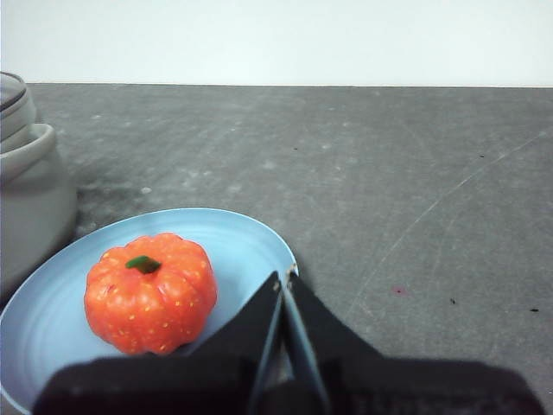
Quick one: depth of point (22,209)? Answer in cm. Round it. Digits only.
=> 28
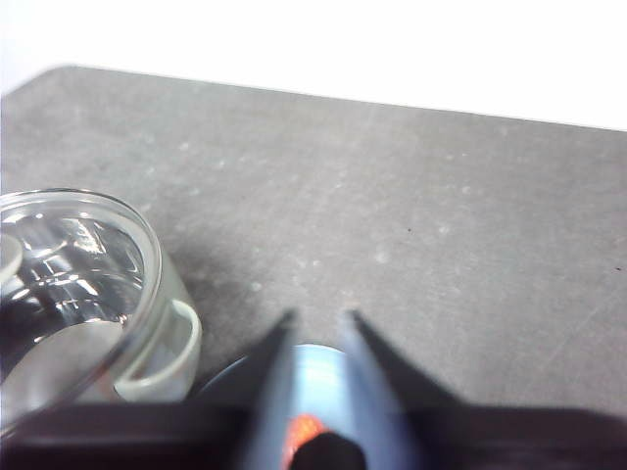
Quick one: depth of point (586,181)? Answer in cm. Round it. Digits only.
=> 57
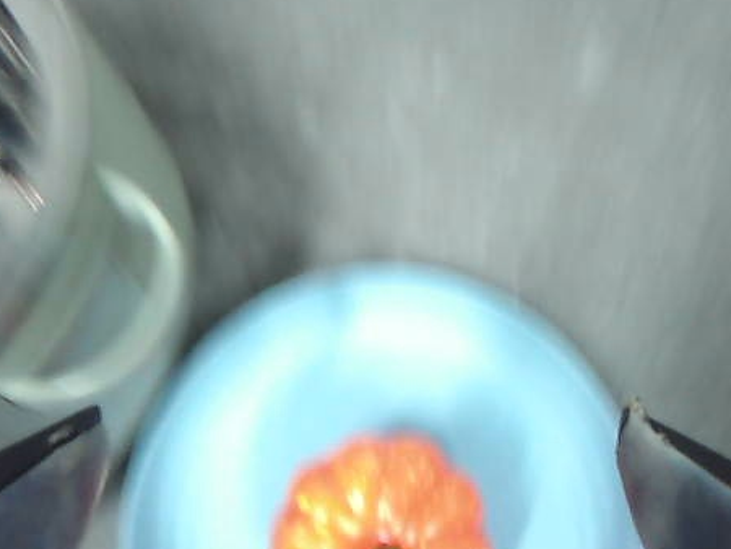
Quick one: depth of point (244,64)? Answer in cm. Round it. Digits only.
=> 39
